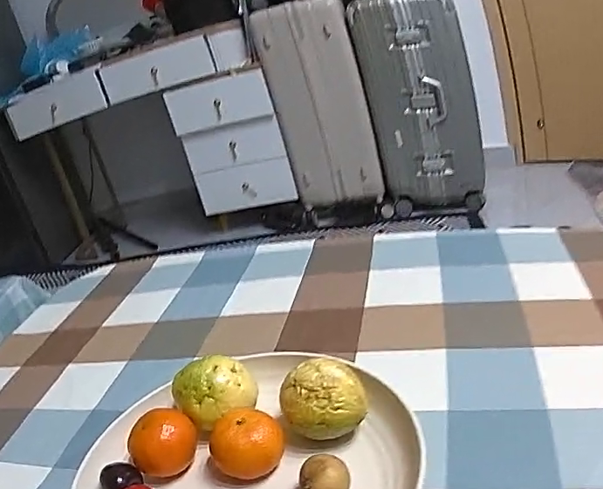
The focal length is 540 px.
Looking through the camera, the spot at <599, 155> is about 7.2 feet away.
The camera depth at the spot at <99, 146> is 7.6 feet.
The spot at <332, 305> appears at a camera distance of 1.5 feet.
From the lens, the spot at <177, 394> is about 1.0 feet away.
Of the spot at <357, 333> and the spot at <569, 113>, the one with the larger depth is the spot at <569, 113>.
The spot at <500, 174> sits 7.1 feet from the camera.
